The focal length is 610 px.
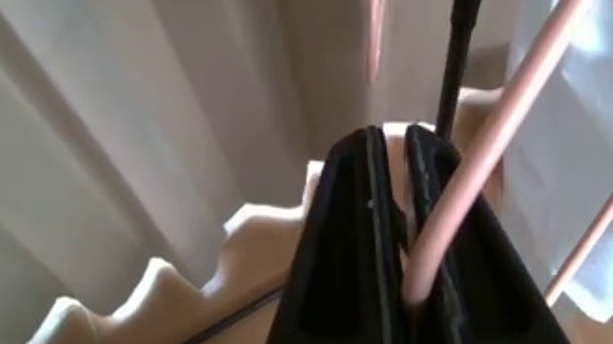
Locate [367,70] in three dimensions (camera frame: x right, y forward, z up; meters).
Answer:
(0.107, 1.050, 0.176)

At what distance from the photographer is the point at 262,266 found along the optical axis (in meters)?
1.305

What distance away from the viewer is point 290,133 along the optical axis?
3.618 ft

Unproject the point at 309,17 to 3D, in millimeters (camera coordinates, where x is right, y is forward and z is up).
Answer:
(6, 864, 218)

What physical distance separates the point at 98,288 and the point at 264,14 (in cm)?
66.0

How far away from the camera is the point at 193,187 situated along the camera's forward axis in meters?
1.042

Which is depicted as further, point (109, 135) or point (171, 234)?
point (171, 234)

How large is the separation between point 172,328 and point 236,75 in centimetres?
61.4

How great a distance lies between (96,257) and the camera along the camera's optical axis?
43.47 inches

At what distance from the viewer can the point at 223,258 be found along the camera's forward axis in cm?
132.0

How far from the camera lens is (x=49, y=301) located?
3.949 feet

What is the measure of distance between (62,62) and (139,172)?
0.241 meters

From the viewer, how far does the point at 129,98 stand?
0.799 meters

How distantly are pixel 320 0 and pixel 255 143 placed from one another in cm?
31.1

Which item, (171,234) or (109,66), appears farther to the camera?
(171,234)

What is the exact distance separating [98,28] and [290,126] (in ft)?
1.487

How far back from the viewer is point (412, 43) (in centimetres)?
104.9

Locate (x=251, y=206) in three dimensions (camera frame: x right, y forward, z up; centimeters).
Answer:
(-11.1, 128.3, -7.2)

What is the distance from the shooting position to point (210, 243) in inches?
47.50

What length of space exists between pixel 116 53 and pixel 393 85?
0.552 metres
